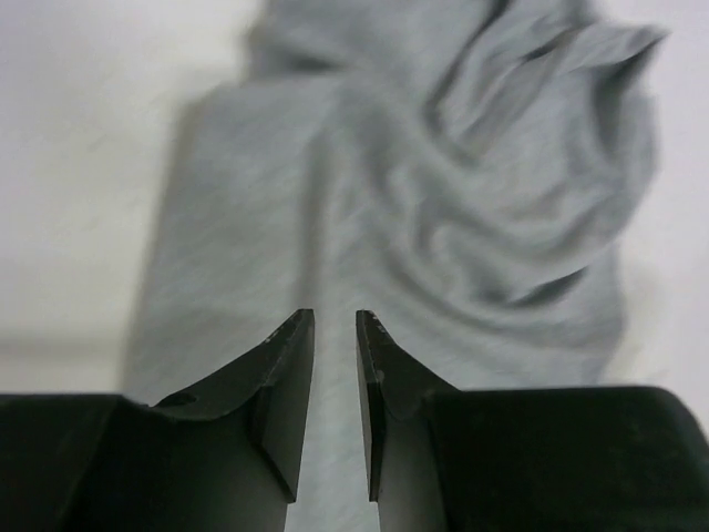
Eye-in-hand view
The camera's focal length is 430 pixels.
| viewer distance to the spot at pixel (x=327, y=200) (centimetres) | 20.4 |
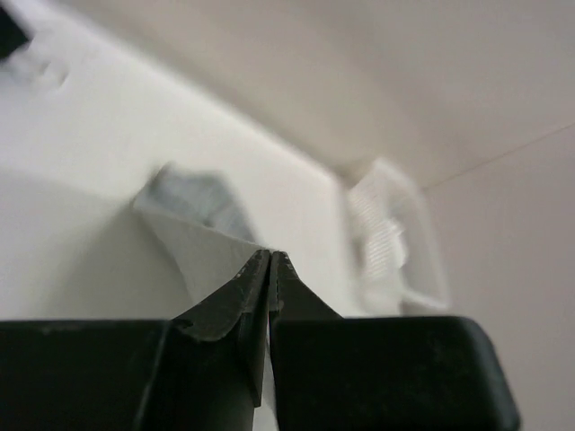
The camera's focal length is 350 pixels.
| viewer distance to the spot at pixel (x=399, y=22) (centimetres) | 54.9 |
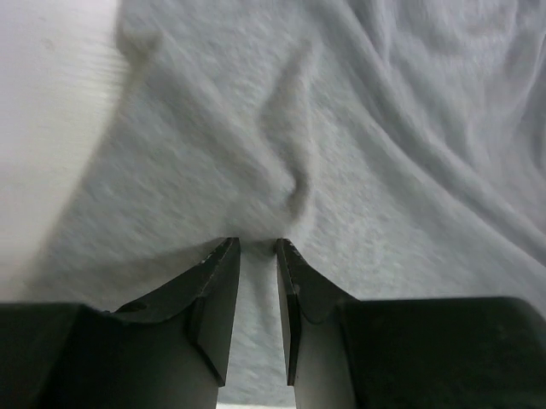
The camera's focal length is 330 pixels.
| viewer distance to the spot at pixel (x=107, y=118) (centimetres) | 11.9 |
